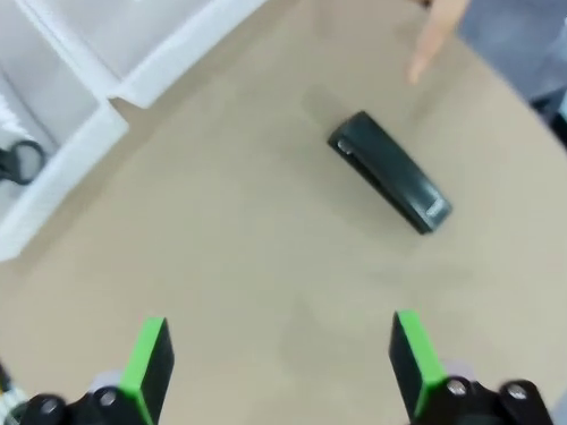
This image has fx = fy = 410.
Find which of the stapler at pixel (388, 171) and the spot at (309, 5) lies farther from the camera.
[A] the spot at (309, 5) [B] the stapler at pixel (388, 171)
A
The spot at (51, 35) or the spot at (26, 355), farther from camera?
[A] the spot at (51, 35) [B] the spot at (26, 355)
B
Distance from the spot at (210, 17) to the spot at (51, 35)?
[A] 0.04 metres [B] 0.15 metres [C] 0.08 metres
B
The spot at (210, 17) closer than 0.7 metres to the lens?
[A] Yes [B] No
A
